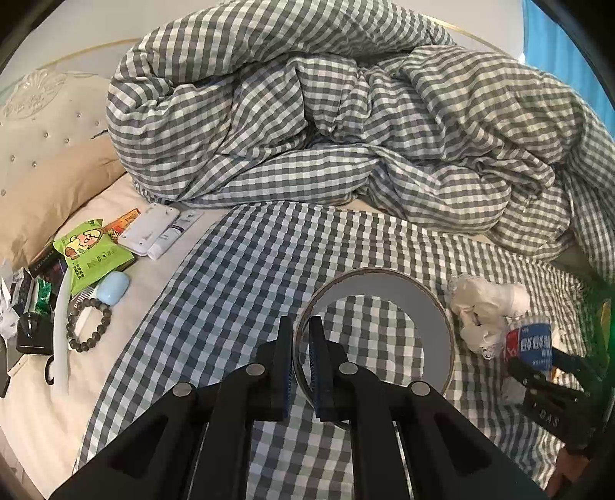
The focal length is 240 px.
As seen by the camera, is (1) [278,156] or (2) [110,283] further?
(1) [278,156]

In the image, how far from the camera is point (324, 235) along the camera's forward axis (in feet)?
1.04

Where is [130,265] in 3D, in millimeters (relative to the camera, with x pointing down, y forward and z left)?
(4, 279, 240)

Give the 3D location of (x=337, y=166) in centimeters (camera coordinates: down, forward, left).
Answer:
(-13.4, 30.7, -5.4)

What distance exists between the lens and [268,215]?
1.062 feet

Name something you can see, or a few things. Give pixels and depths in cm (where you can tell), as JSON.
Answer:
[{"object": "pale blue oval case", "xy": [113, 287], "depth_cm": 23.4}, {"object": "green snack packet", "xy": [88, 250]}, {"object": "grey-and-white checked sheet", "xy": [250, 269], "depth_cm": 27.4}, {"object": "white tube", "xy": [175, 235], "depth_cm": 31.4}, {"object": "dark bead bracelet", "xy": [88, 323]}, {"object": "white flat box", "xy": [148, 229], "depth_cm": 30.6}]

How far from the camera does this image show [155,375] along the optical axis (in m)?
0.17

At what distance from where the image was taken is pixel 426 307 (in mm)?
128

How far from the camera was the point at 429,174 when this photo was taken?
1.022 feet

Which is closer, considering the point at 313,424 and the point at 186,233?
the point at 313,424

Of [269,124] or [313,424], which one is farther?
[269,124]

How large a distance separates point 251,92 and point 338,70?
129 mm

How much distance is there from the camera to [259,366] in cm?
7.7

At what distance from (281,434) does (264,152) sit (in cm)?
34.1

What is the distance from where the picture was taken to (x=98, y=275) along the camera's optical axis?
22.8cm

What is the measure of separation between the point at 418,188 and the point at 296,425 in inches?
12.60

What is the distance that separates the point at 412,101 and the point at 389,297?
0.29m

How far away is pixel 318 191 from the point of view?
1.075ft
